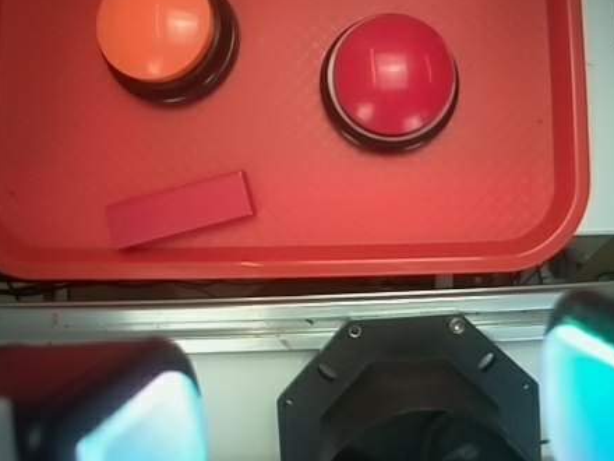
Operator: The block: how long? (Unit: cm) Reply in plain English.
Robot: It measures roughly 9.0 cm.
Operator: Judging by the image, how wide do you think the block is? (Unit: cm) Reply in plain English.
Robot: The block: about 2.7 cm.
Operator: From this vantage point, how far off is the block? (Unit: cm) Reply in plain English.
Robot: Maybe 28.0 cm.
